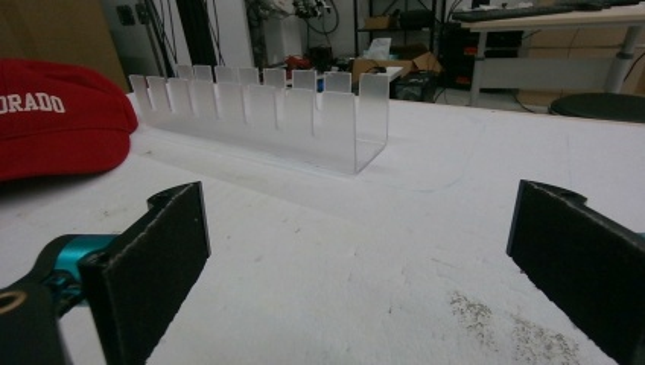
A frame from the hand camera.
Which is the closer of the two, the spot at pixel (384, 47) or the spot at pixel (291, 259)?
A: the spot at pixel (291, 259)
B: the spot at pixel (384, 47)
Answer:
A: the spot at pixel (291, 259)
Work out how far the spot at pixel (384, 81) is from the camera's viewpoint.
A: 28.9 cm
B: 44.5 cm
Answer:
A: 28.9 cm
Quick one: depth of the spot at pixel (376, 342)?
A: 20.9 cm
B: 14.0 cm
Answer:
B: 14.0 cm
Measure how far the spot at pixel (630, 209) and the spot at pixel (607, 122) are from each other.
A: 31.0 cm
B: 58.2 cm
C: 16.5 cm
Answer:
C: 16.5 cm
Determine whether the spot at pixel (607, 122) is positioned farther from the camera than the spot at pixel (330, 336).
A: No
B: Yes
Answer:
B: Yes
How far do you reckon the spot at pixel (384, 47) is from the spot at pixel (291, 259)?
A: 1818.3 cm
B: 289.6 cm
C: 534.3 cm
D: 985.6 cm
Answer:
B: 289.6 cm
Judge whether the spot at pixel (630, 209) lies more than 10 cm away from the camera.
A: No
B: Yes
Answer:
B: Yes
